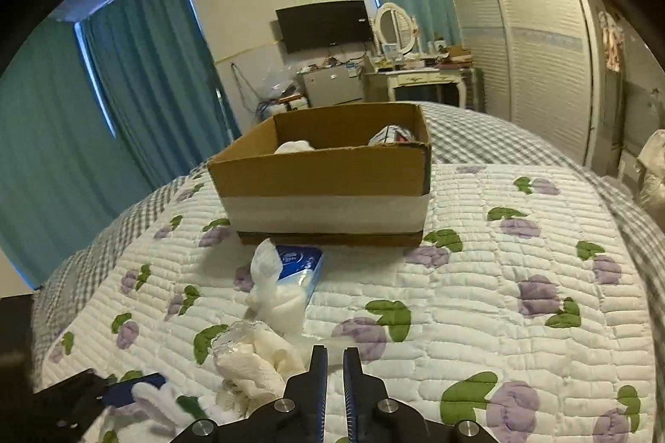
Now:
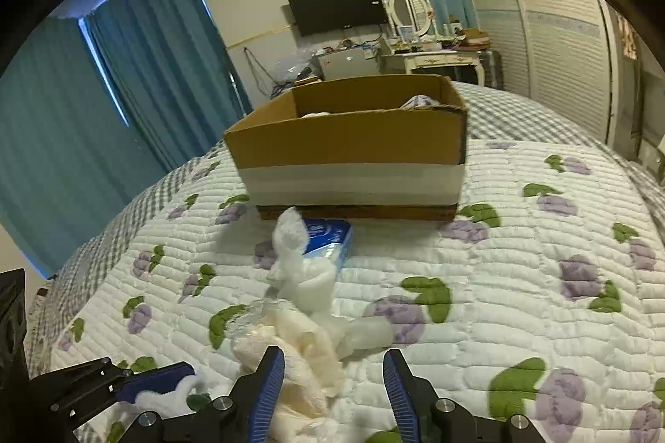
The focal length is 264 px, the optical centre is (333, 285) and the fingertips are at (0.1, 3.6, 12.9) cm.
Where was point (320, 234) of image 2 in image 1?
[293, 260]
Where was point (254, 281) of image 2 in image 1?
[235, 302]
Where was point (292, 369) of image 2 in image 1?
[269, 381]
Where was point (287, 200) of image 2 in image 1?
[265, 227]
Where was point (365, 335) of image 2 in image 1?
[333, 353]
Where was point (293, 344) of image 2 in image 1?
[268, 360]
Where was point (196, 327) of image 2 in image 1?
[182, 344]
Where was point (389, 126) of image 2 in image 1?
[358, 161]
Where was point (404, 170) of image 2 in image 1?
[372, 201]
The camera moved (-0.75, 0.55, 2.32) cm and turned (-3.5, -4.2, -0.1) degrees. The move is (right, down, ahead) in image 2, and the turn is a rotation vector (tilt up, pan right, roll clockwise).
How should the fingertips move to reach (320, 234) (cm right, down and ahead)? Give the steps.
In image 1: (293, 260)
Lens distortion: too large to triangulate
Depth by eye: about 21.7 cm
Right of the camera = (x - centre x) * depth / focal length = (320 - 333) * 21.7 / 264 = -1.1 cm
Down from the camera = (y - centre y) * depth / focal length = (234 - 285) * 21.7 / 264 = -4.2 cm
From the fingertips = (right, down, depth) - fingertips = (-1.1, -4.2, 21.7) - (0.1, 3.6, 12.9) = (-1.2, -7.8, 8.8) cm
Would the fingertips close on that exact spot? no
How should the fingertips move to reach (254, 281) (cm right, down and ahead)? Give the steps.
In image 1: (235, 302)
Lens distortion: small
Corrected for the turn = (235, 302) rotated by (3.5, 4.2, 0.1) degrees = (257, 285)
Parallax in y = 285 - 281 = 4 px, too small to triangulate
Depth by eye: about 23.6 cm
Right of the camera: about -7.3 cm
Down from the camera: about -0.4 cm
From the fingertips = (right, down, depth) - fingertips = (-7.3, -0.4, 23.6) - (0.1, 3.6, 12.9) = (-7.4, -4.0, 10.7) cm
Would the fingertips close on that exact spot? no
